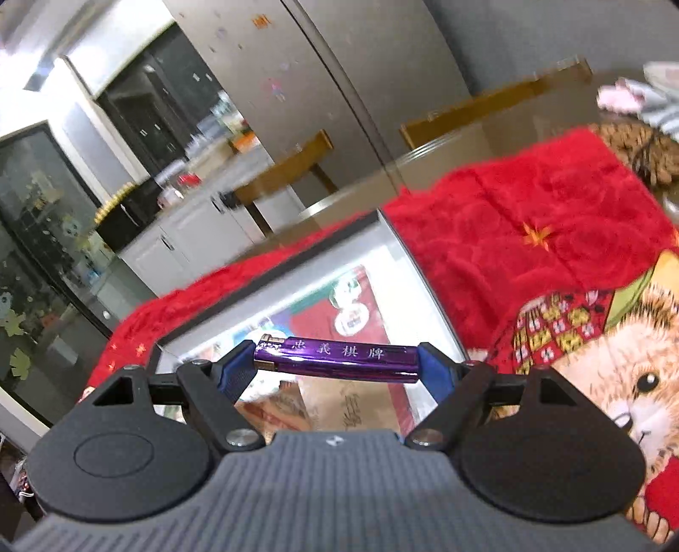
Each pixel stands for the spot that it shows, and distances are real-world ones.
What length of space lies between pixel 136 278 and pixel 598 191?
256.7 centimetres

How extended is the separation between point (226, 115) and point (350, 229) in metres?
1.790

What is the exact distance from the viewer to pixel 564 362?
13.6 cm

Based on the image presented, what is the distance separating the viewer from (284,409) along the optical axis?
21.8 cm

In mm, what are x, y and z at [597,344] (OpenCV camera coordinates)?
(146, 42, 129)

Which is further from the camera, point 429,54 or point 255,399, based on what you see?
point 429,54

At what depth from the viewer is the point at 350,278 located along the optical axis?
0.290 meters

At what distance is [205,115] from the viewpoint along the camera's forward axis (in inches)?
73.32

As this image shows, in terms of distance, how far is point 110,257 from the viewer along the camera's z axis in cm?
195.7

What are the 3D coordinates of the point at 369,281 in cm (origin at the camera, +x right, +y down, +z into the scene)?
(2.8, 1.1, 27.3)

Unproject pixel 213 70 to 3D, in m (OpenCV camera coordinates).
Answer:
(-0.506, -0.819, 1.046)

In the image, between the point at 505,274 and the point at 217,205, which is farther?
the point at 217,205

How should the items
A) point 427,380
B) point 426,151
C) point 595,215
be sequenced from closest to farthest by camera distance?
point 427,380, point 595,215, point 426,151

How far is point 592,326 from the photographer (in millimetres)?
138

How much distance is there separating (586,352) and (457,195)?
0.682 feet

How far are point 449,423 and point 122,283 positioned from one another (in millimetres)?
2535

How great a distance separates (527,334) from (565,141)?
0.817 ft

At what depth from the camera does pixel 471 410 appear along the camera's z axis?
0.067 meters

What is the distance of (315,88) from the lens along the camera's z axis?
1141mm

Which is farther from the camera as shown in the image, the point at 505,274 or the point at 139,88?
the point at 139,88

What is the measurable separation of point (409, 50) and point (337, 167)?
61.6 centimetres

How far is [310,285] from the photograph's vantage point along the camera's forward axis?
1.029 feet

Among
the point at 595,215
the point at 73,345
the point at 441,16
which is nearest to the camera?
the point at 595,215
